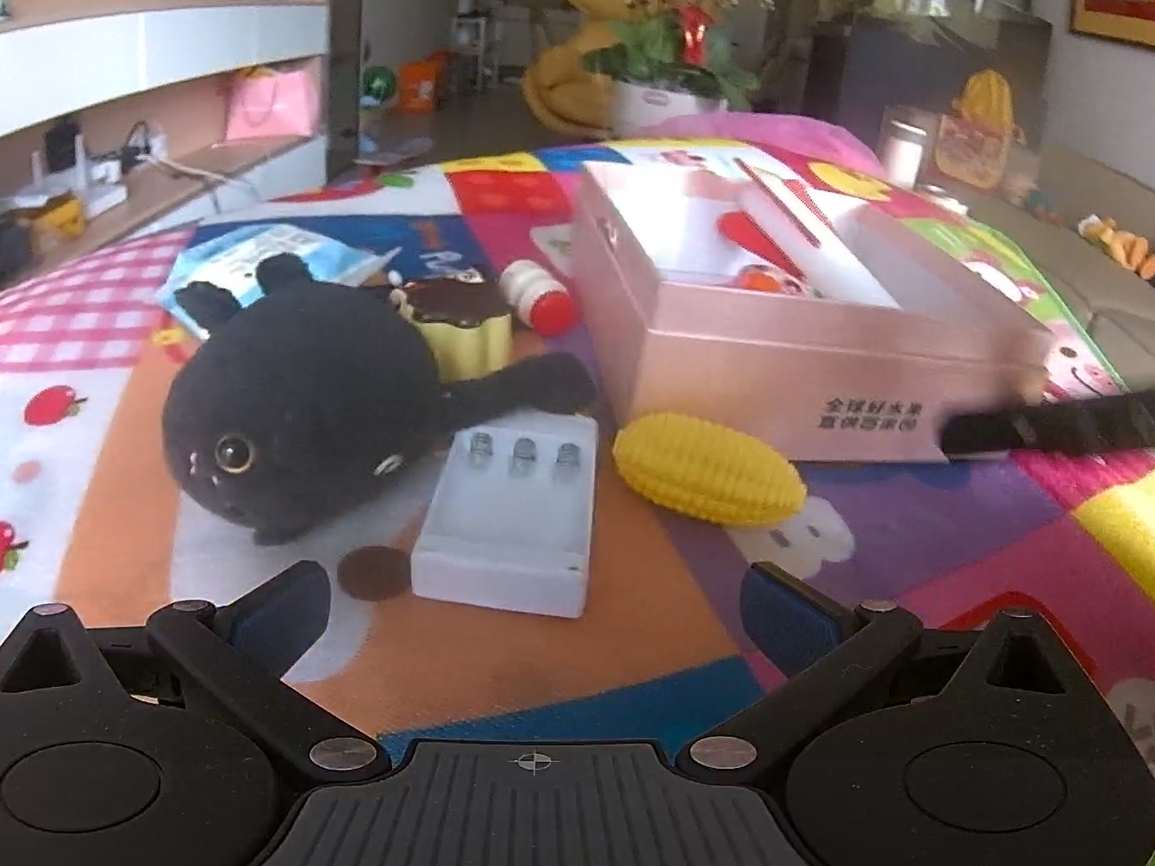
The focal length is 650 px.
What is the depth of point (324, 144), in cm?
221.0
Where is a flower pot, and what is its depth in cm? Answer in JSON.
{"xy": [638, 108], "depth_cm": 122.2}
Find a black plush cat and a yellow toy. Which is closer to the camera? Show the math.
Black plush cat: pixel (307, 399), depth ≈ 15.5 cm
Yellow toy: pixel (700, 469), depth ≈ 19.8 cm
Comparison: 15.5 < 19.8
Closer: black plush cat
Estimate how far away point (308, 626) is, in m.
0.117
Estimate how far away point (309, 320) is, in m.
0.168
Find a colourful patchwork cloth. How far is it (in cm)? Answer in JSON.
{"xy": [5, 481], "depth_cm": 18.4}
